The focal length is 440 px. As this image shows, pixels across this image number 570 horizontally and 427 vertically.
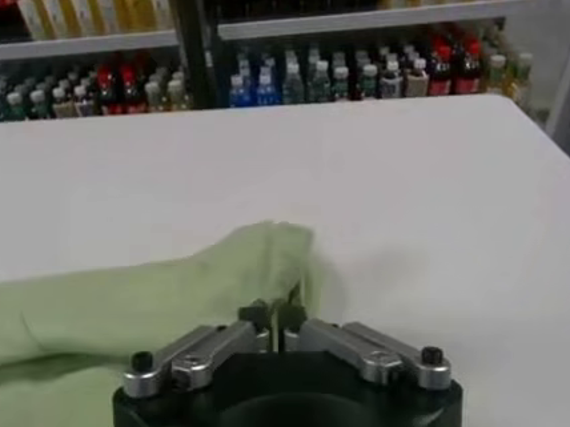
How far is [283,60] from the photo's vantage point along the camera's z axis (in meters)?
1.353

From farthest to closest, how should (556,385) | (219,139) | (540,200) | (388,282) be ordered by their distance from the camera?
(219,139) > (540,200) > (388,282) > (556,385)

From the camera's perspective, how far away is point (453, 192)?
0.402 metres

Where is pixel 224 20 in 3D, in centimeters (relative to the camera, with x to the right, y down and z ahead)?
(-16.2, -51.0, 116.3)

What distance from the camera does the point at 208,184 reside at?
0.435m

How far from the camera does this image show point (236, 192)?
0.420 m

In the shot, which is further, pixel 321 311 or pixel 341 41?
pixel 341 41

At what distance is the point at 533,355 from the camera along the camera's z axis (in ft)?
0.882

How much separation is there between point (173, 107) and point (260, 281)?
111.0 cm

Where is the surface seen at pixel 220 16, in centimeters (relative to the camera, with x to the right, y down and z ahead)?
(-17.3, -52.2, 116.6)

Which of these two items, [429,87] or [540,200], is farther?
[429,87]

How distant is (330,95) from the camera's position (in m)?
1.286

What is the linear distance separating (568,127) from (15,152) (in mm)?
1233

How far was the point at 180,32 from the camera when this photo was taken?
1088 millimetres

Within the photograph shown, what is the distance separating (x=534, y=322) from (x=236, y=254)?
0.203 metres

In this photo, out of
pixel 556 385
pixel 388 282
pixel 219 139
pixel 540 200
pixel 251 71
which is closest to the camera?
pixel 556 385

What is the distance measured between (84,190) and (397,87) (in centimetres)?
102.0

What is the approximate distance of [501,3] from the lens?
1.136 meters

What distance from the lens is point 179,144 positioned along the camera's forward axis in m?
0.502

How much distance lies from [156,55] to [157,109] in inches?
9.16

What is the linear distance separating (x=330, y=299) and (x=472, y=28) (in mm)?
1322

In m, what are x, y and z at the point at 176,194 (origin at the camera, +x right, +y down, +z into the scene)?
(-0.106, -0.018, 0.423)

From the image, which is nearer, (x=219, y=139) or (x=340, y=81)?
(x=219, y=139)
